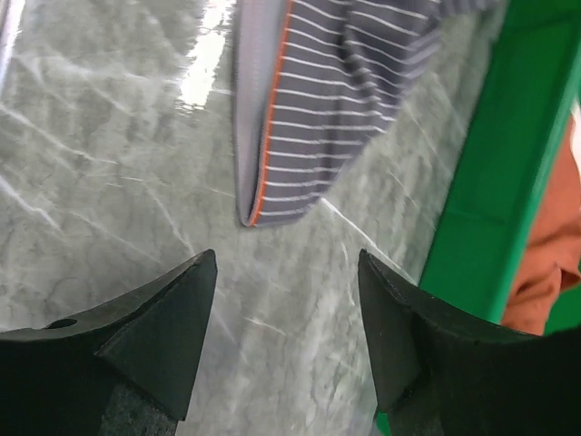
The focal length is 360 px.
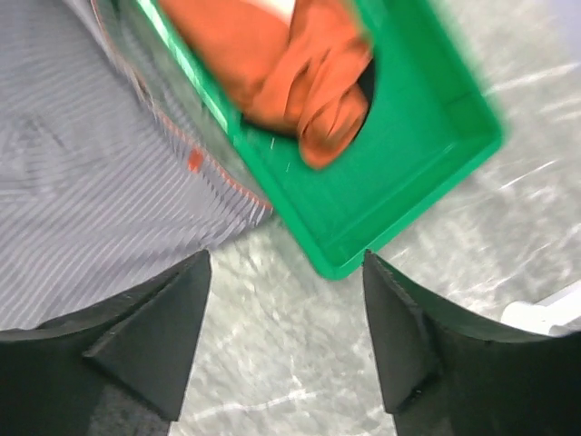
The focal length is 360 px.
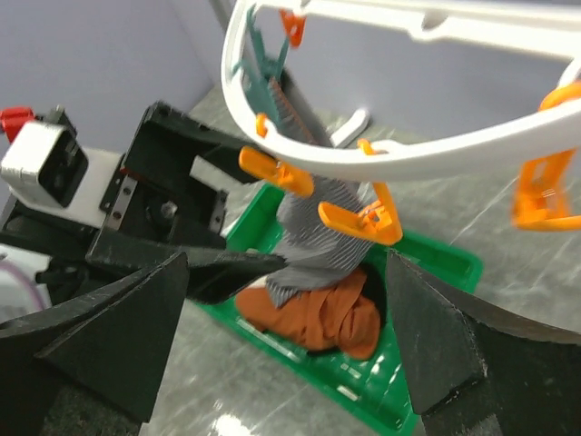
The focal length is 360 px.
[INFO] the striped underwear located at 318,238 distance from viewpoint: 46.9 centimetres.
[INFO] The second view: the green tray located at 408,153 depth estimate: 38.9 centimetres.
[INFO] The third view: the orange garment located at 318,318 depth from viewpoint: 49.6 centimetres.
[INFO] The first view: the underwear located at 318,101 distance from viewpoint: 16.9 centimetres.
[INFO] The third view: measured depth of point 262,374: 52.3 centimetres.
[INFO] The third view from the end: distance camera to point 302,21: 16.9 centimetres.
